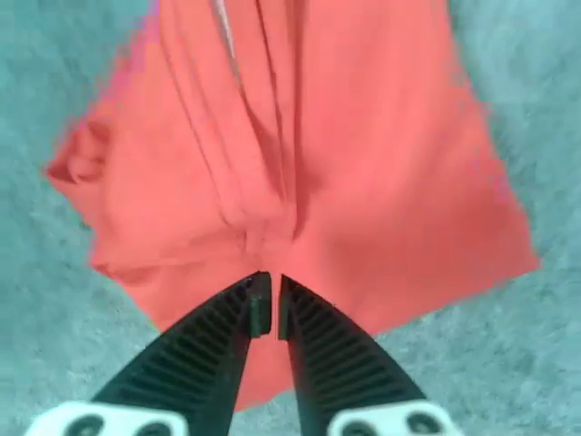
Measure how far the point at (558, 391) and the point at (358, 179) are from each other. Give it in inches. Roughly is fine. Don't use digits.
seven inches
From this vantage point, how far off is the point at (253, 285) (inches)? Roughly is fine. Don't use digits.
five inches
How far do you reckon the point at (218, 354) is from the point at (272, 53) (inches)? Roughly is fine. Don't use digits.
four inches
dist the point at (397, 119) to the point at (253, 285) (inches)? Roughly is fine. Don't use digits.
three inches
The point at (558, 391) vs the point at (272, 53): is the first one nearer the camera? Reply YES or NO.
NO
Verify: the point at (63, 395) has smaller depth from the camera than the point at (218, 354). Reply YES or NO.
NO
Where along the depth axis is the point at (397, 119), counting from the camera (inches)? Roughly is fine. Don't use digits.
six inches
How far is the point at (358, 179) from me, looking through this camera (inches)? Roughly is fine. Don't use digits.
seven inches
